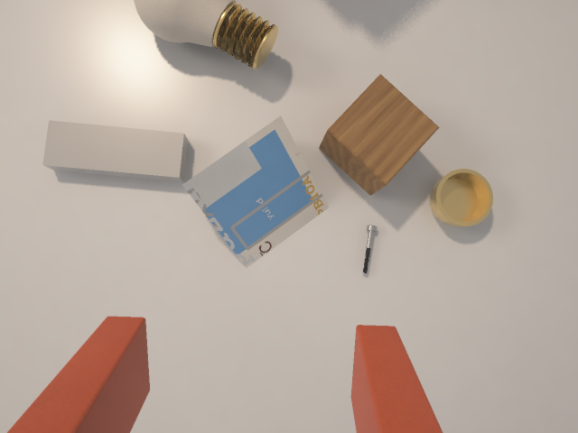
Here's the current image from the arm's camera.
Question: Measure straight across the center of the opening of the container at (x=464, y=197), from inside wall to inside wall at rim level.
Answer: 2.7 cm

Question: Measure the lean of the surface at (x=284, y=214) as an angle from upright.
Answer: 47°

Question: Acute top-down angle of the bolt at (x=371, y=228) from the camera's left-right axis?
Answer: 80°

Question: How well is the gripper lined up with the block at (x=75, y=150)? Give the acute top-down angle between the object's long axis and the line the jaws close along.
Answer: 3°

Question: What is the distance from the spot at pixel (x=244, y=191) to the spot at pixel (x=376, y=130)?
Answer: 7.1 cm

